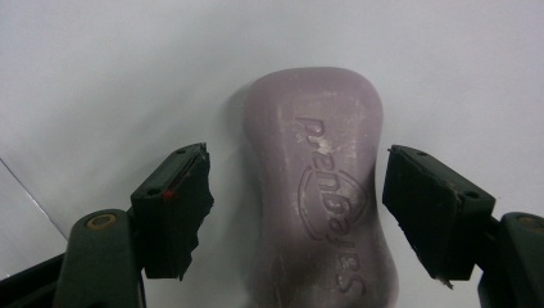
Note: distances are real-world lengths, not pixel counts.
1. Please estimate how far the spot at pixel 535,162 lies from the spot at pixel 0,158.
~0.231 metres.
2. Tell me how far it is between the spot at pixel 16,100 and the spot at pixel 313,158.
~0.125 metres.
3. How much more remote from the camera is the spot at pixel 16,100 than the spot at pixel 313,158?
~0.028 metres.
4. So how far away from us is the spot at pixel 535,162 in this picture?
~0.125 metres.
